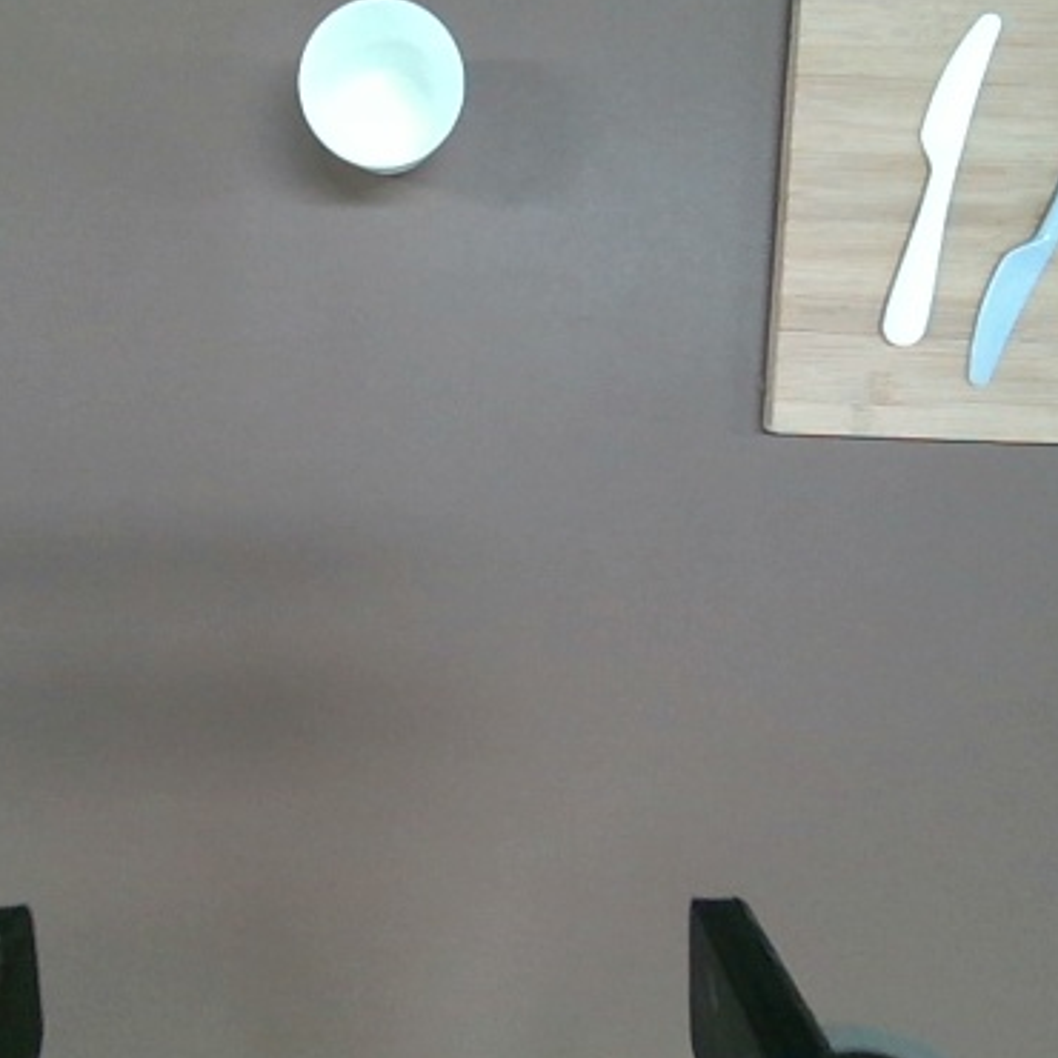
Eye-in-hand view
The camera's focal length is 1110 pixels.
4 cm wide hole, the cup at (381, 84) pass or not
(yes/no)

no

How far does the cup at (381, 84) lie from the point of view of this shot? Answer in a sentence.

Measured from the camera, the cup at (381, 84) is 54.2 cm away.

